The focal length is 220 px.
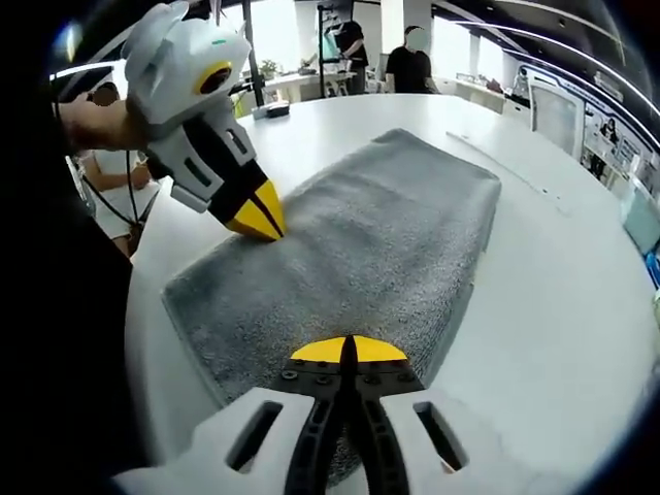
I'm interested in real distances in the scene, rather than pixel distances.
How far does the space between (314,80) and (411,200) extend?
2.101 meters

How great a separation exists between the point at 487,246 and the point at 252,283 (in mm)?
204

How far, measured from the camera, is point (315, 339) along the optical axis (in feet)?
0.396

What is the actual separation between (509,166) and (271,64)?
3.094 m

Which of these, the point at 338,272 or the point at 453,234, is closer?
the point at 338,272

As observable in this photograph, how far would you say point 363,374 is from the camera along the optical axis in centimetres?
7.2

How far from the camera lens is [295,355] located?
8.5 centimetres

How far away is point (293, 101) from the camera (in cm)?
239.6

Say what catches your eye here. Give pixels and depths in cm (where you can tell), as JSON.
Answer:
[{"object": "white worktop", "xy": [557, 299]}, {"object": "grey towel", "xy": [351, 242], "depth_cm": 17.2}]

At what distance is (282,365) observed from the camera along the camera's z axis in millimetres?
109

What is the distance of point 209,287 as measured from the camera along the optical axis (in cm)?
14.5

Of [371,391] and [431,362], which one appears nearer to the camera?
[371,391]

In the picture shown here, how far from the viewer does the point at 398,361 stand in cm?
8.1

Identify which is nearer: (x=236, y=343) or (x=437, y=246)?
(x=236, y=343)

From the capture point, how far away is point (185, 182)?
0.115m

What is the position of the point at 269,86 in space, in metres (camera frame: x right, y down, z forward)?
(-0.668, -1.408, 1.565)

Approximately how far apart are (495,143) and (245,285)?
1.716ft

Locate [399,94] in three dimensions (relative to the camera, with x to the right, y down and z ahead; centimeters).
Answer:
(22.2, -56.1, 69.1)
